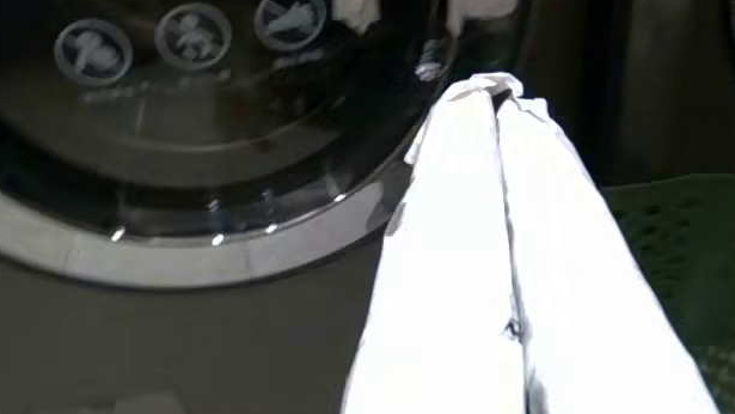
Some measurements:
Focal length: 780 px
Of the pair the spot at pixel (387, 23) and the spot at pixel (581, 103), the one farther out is the spot at pixel (581, 103).
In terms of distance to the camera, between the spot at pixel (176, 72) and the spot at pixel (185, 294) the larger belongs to the spot at pixel (185, 294).
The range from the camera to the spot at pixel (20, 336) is 76 cm.
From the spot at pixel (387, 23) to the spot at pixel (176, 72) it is 17 cm.
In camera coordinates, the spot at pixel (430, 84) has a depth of 67 cm.
